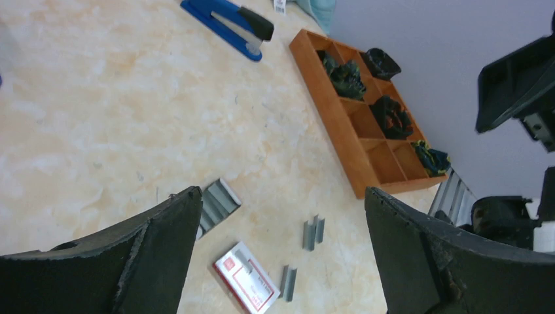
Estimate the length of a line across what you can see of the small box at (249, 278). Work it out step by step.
Real span: about 3.8 cm
Edge pixels: (232, 292), (262, 269)
Span in the image = sqrt((262 - 232)^2 + (292 - 269)^2) = 38 px
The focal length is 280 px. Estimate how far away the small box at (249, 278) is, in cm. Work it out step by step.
Depth = focal length * real span / span in the image = 280 * 3.8 / 38 = 28.0 cm
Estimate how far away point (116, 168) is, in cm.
27.3
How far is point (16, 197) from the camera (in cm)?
22.0
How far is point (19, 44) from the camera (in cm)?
28.0
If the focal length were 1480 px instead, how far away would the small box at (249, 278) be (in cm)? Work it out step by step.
Depth = focal length * real span / span in the image = 1480 * 3.8 / 38 = 148.0 cm
